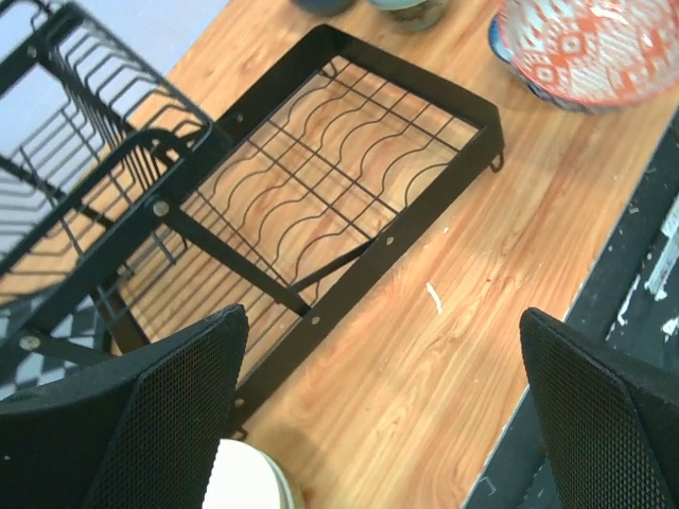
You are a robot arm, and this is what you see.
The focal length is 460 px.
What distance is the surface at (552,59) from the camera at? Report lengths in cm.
Roughly 27.0 cm from the viewpoint.

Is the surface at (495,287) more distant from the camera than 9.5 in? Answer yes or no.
Yes

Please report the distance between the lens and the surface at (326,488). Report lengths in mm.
The camera is 392 mm from the surface at (326,488).

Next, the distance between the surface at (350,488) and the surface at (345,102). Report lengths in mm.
I'd say 436 mm.

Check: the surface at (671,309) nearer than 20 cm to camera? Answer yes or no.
No

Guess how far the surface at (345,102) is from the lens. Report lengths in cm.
Approximately 58.0 cm.

